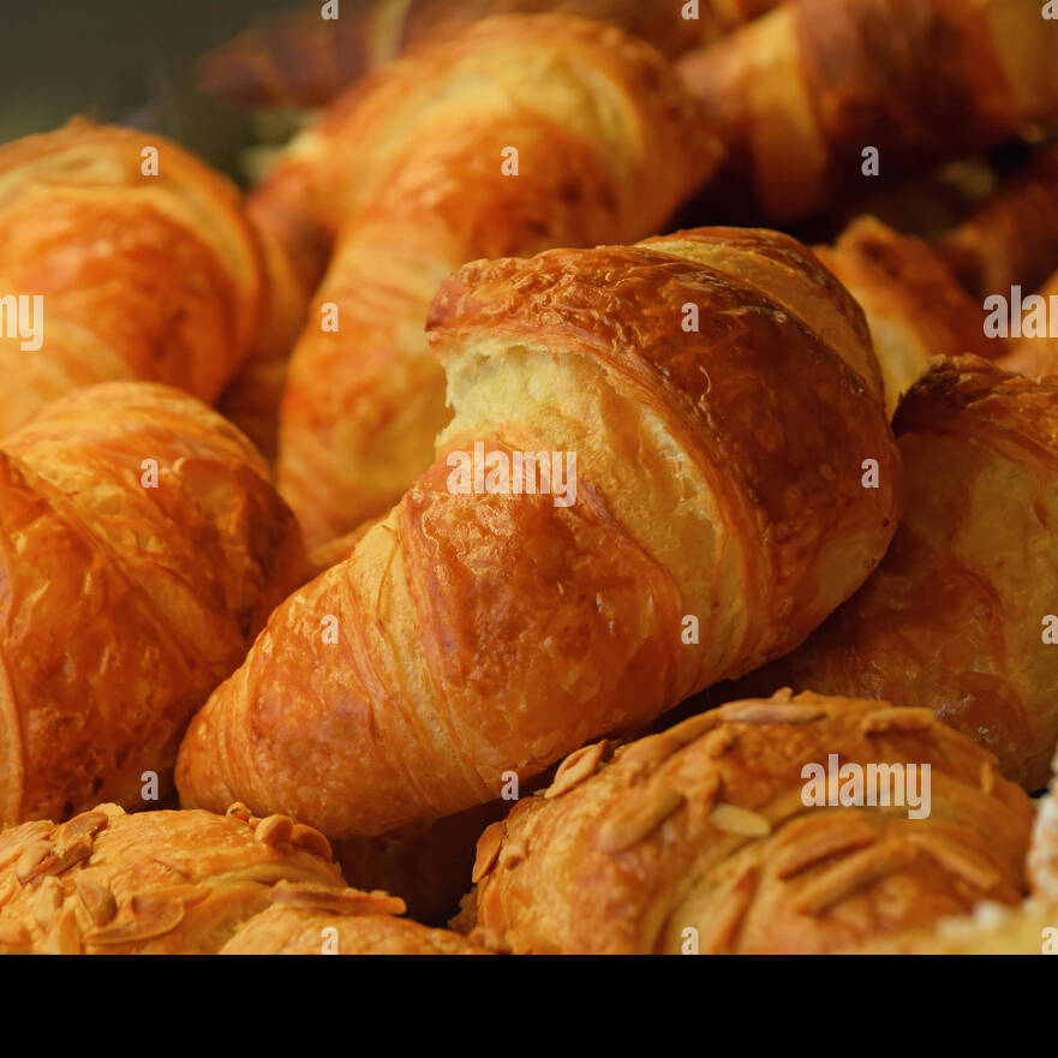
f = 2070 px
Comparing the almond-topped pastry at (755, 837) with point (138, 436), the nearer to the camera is the almond-topped pastry at (755, 837).
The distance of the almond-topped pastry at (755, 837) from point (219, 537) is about 0.148 meters.
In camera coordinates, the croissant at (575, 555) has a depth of 0.327 meters.
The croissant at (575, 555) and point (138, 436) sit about 0.117 meters from each other.
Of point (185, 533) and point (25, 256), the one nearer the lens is point (185, 533).
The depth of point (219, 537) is 0.400 meters.
